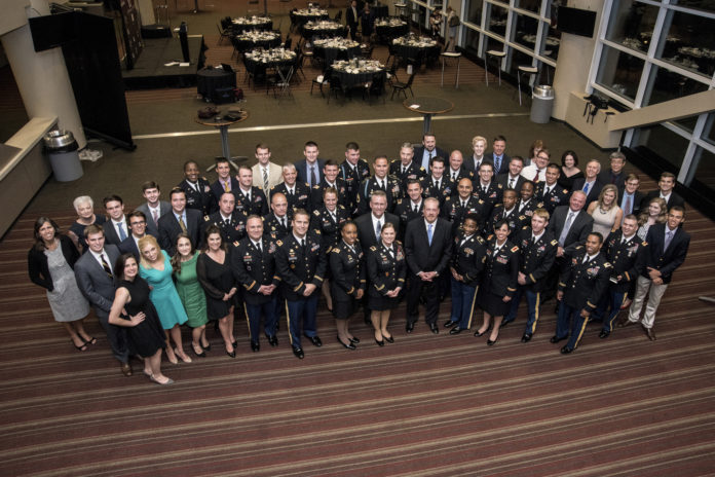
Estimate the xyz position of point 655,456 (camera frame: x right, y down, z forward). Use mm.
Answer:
(2310, 1690, 3979)

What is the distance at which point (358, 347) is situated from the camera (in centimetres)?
505

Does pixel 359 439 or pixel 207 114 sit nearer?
pixel 359 439

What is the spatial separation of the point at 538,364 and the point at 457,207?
67.6 inches

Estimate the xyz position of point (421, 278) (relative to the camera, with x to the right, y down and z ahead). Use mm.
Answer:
(612, 377, 4898)

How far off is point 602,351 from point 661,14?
20.4 ft

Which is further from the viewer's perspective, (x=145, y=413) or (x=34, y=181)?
(x=34, y=181)

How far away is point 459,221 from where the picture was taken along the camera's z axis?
5332 millimetres

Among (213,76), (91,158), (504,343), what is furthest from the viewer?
(213,76)

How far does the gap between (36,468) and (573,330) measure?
4686 mm

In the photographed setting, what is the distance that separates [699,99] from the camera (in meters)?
7.23

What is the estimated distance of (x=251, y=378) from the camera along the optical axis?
4.68 metres

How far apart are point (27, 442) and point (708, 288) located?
22.8ft

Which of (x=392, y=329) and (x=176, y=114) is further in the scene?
(x=176, y=114)

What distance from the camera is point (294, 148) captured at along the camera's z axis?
31.0ft

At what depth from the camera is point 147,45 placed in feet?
50.1

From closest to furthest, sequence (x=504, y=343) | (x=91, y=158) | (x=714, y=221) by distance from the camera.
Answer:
(x=504, y=343), (x=714, y=221), (x=91, y=158)

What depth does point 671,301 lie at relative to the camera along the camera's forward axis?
5680mm

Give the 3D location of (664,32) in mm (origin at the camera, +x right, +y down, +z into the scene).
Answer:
(4969, -3338, 8328)

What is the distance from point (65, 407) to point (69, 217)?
145 inches

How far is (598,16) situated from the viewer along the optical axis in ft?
30.9

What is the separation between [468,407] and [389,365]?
0.82m

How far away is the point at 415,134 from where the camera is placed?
10.2m
